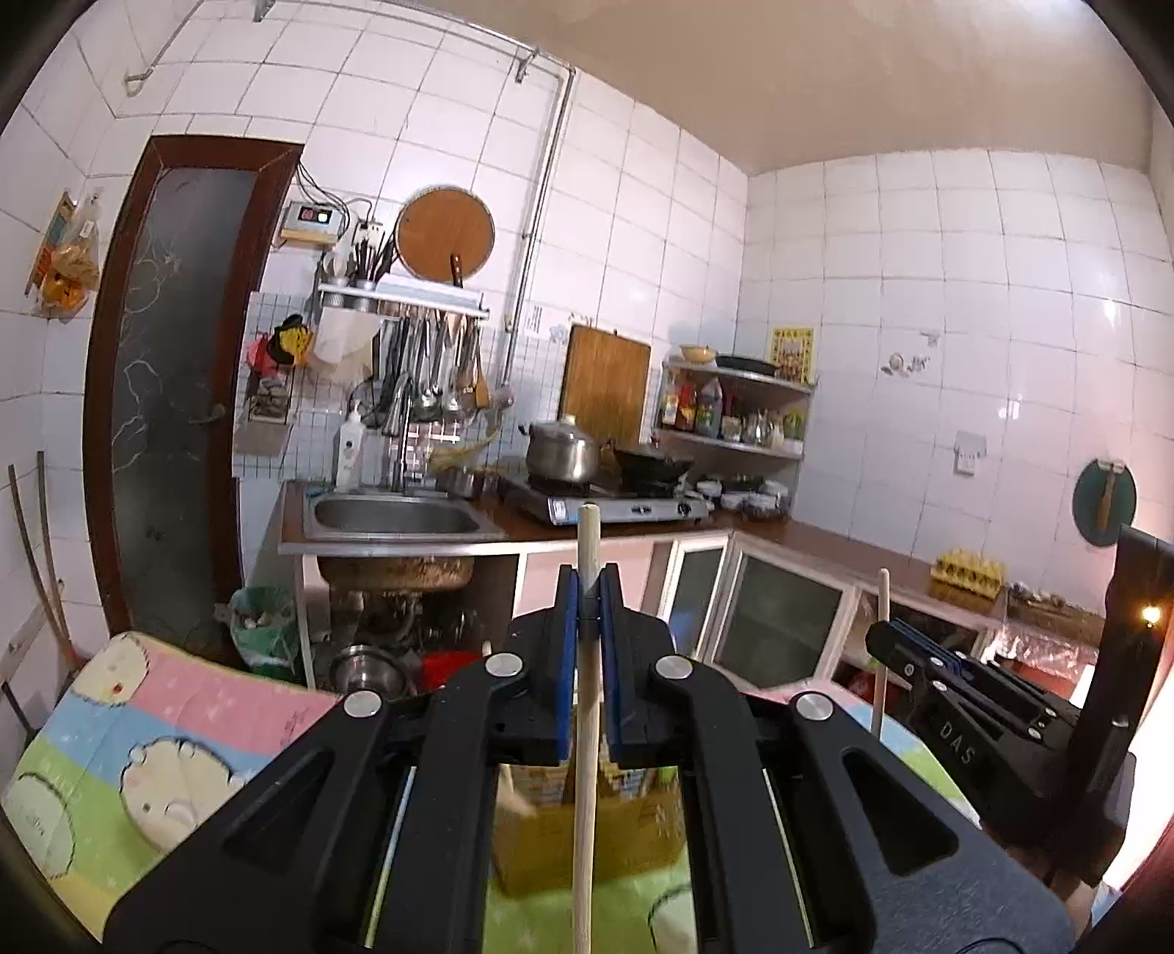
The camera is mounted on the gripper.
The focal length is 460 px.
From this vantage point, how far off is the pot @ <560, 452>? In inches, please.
55.6in
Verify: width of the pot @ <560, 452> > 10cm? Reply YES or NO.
YES
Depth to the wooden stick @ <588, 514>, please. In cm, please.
13.4cm
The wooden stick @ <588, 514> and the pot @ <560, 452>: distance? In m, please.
1.282m
